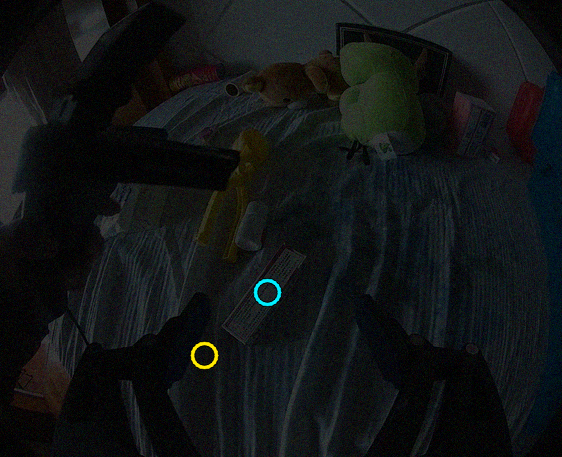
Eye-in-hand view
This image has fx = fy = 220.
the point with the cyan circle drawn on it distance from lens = 19cm.
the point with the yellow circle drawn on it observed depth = 18cm.
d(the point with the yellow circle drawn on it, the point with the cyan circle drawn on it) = 9cm.
